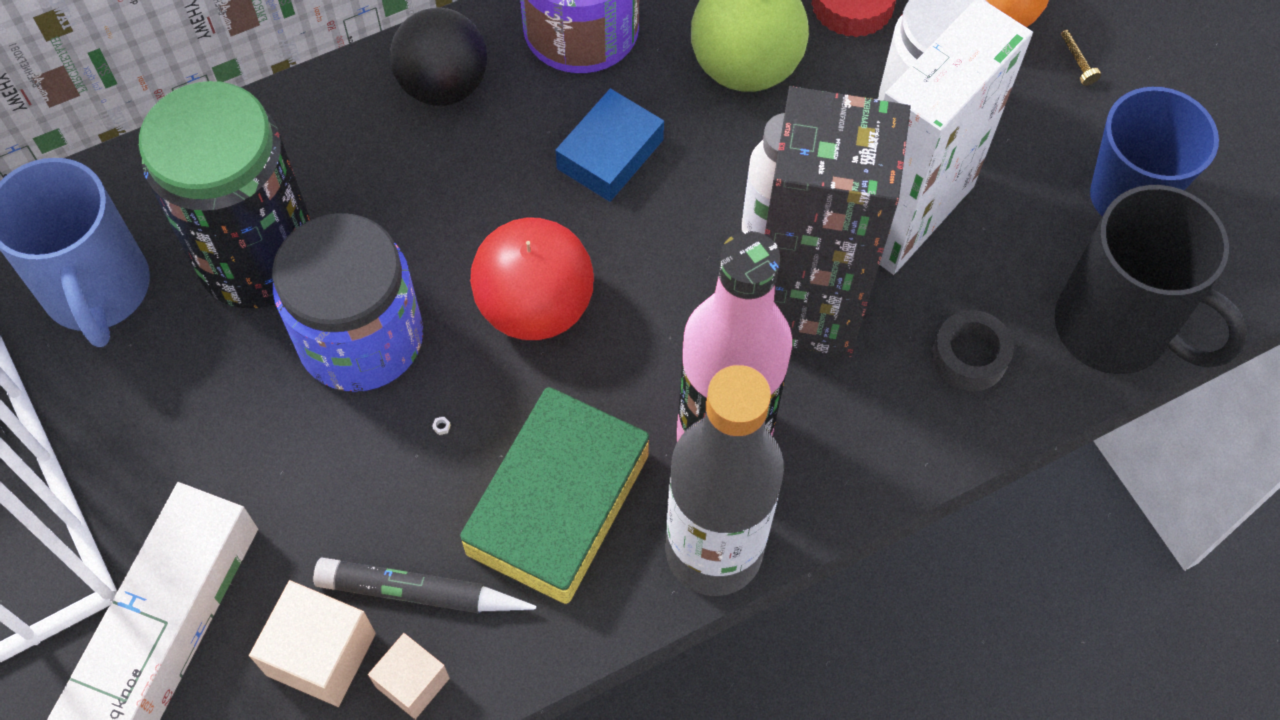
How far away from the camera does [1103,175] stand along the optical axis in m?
1.01

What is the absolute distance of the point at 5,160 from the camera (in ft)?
4.44

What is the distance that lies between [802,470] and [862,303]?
0.11m

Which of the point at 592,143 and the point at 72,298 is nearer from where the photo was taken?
the point at 72,298

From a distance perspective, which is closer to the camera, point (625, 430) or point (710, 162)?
point (625, 430)

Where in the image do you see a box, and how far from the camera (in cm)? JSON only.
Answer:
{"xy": [833, 210], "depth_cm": 83.8}

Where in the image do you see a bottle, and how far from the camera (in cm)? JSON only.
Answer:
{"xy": [724, 487], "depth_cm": 78.1}

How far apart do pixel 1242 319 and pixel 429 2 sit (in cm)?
84.4

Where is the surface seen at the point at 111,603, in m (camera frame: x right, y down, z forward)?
(-0.304, 0.140, 0.876)

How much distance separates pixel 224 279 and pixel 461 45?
0.736 feet

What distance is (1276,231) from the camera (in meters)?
1.04

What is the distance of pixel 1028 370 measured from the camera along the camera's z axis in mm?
990

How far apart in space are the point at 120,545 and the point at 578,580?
0.28m

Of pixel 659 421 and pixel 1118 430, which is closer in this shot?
pixel 659 421

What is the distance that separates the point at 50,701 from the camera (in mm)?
891

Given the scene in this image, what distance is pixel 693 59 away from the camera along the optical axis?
3.594ft

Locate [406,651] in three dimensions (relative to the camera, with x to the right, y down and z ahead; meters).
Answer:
(-0.134, 0.168, 0.875)

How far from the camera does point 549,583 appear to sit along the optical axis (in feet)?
2.93

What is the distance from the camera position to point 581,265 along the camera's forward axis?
3.131ft
